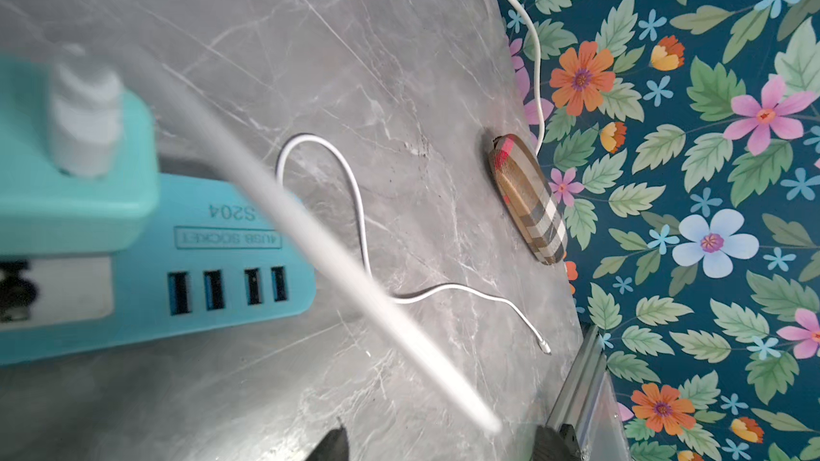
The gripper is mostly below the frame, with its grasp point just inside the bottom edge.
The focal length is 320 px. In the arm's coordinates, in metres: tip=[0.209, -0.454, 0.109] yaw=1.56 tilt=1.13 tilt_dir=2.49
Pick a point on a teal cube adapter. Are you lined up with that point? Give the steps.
Teal cube adapter: pixel (65, 214)
Spot straight below the gripper: (290, 421)
Offset right in the picture ≈ -0.085 m
Offset up in the picture ≈ 0.043 m
Picture right, in the arm's axes = (cos(yaw), sin(yaw)) = (cos(1.56), sin(1.56)) = (0.011, 1.000)
Picture up, in the arm's axes = (-sin(yaw), cos(yaw)) = (-1.000, 0.011)
Move = offset right * picture right + offset up * picture up = -0.085 * (0.011, 1.000) + 0.043 * (-1.000, 0.011) = (-0.044, -0.085) m
Goal = tip + move = (0.209, -0.454) + (-0.044, -0.085) = (0.165, -0.539) m
Length of the move = sqrt((-0.044)^2 + (-0.085)^2) = 0.096 m
Lined up (within 0.02 m)? 0.096 >= 0.02, so no
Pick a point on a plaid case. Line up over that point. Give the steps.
Plaid case: pixel (518, 179)
Spot straight below the gripper: (290, 421)
Offset right in the picture ≈ 0.182 m
Offset up in the picture ≈ 0.196 m
Picture right, in the arm's axes = (cos(yaw), sin(yaw)) = (cos(1.56), sin(1.56)) = (0.011, 1.000)
Picture up, in the arm's axes = (-sin(yaw), cos(yaw)) = (-1.000, 0.011)
Move = offset right * picture right + offset up * picture up = 0.182 * (0.011, 1.000) + 0.196 * (-1.000, 0.011) = (-0.194, 0.184) m
Goal = tip + move = (0.209, -0.454) + (-0.194, 0.184) = (0.015, -0.270) m
Length of the move = sqrt((-0.194)^2 + 0.184^2) = 0.267 m
Lined up already (within 0.02 m)? 0.267 >= 0.02, so no
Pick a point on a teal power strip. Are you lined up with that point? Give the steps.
Teal power strip: pixel (210, 272)
Spot straight below the gripper: (290, 421)
Offset right in the picture ≈ -0.052 m
Offset up in the picture ≈ 0.049 m
Picture right, in the arm's axes = (cos(yaw), sin(yaw)) = (cos(1.56), sin(1.56)) = (0.011, 1.000)
Picture up, in the arm's axes = (-sin(yaw), cos(yaw)) = (-1.000, 0.011)
Move = offset right * picture right + offset up * picture up = -0.052 * (0.011, 1.000) + 0.049 * (-1.000, 0.011) = (-0.050, -0.051) m
Goal = tip + move = (0.209, -0.454) + (-0.050, -0.051) = (0.159, -0.505) m
Length of the move = sqrt((-0.050)^2 + (-0.051)^2) = 0.071 m
Lined up (within 0.02 m)? 0.071 >= 0.02, so no
